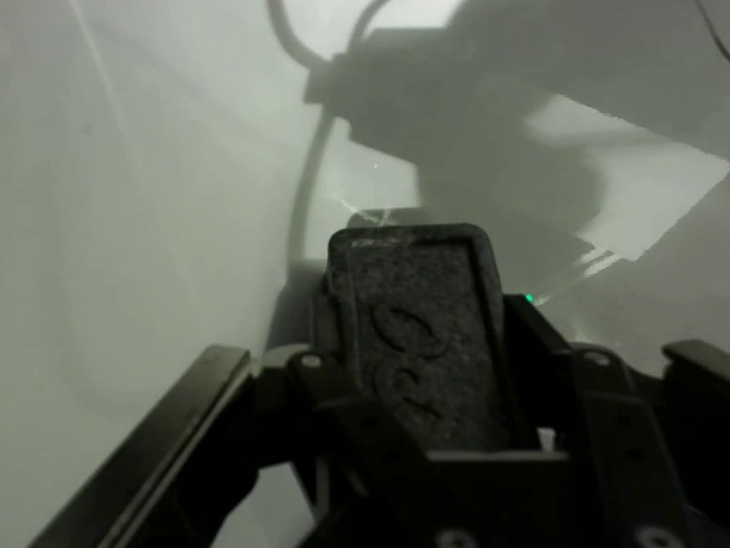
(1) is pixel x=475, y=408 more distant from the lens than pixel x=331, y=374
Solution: Yes
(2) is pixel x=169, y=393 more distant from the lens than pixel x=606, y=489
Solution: Yes
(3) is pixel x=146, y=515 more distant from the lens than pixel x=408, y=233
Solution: No
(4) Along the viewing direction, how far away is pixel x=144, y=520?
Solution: 77 mm
